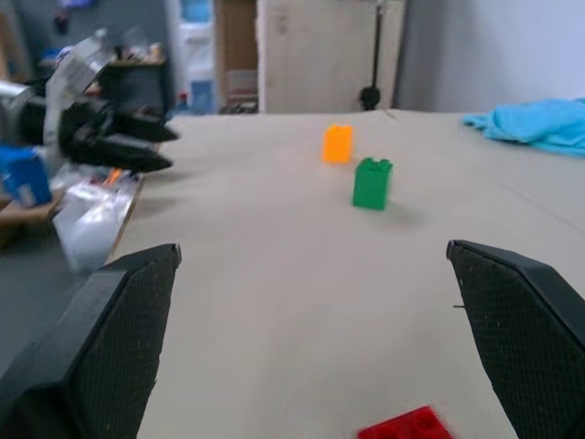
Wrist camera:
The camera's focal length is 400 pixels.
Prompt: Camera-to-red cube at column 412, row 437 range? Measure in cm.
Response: 13.4

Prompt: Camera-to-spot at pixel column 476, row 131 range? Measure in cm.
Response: 66.7

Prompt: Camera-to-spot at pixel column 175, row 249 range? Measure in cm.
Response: 10.4

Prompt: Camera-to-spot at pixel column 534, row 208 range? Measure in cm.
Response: 38.8

